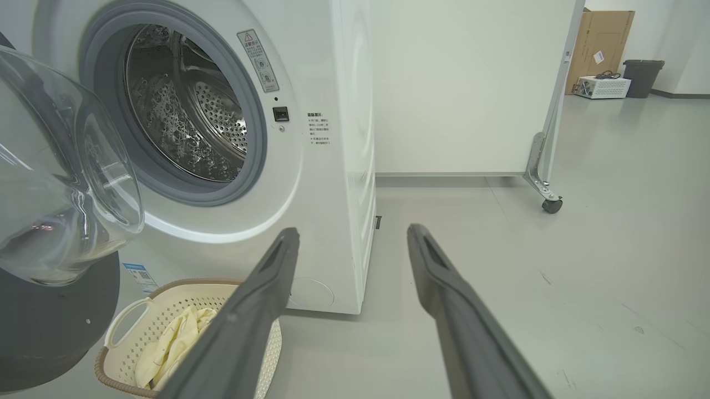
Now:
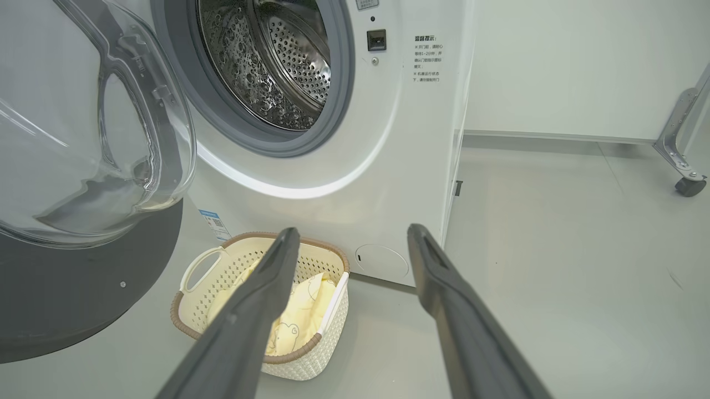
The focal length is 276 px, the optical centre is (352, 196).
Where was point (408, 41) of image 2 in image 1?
[303, 116]
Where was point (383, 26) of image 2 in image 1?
[284, 104]
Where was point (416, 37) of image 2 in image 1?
[308, 114]
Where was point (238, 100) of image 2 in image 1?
[165, 155]
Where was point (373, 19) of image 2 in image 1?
[276, 99]
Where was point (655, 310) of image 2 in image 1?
[531, 304]
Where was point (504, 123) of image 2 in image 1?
[412, 164]
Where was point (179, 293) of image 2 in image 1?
[104, 349]
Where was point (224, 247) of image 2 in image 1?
[151, 297]
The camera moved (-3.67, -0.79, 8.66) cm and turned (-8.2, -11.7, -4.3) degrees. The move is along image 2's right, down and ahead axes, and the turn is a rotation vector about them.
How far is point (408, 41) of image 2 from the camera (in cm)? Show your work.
Match in image 1: (303, 116)
Lens distortion: small
Corrected for the turn = (303, 116) rotated by (8.2, 11.7, 4.3) degrees = (367, 71)
Parallax in x = 367 − 408 = -41 px
Pixels from centre = 367 − 352 = 15 px
Depth = (focal length × move right − pixels from centre × move ahead) / parallax = (276 × (-3.67) − 15 × 8.66) / (-41) = (-1012.92 − 129.9) / (-41) = -1142.82 / (-41) = 27.9 cm
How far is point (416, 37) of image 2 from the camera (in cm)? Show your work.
Match in image 1: (308, 114)
Lens distortion: small
Corrected for the turn = (308, 114) rotated by (8.2, 11.7, 4.3) degrees = (372, 69)
Parallax in x = 372 − 416 = -44 px
Pixels from centre = 372 − 352 = 20 px
Depth = (focal length × move right − pixels from centre × move ahead) / parallax = (276 × (-3.67) − 20 × 8.66) / (-44) = (-1012.92 − 173.2) / (-44) = -1186.12 / (-44) = 27.0 cm
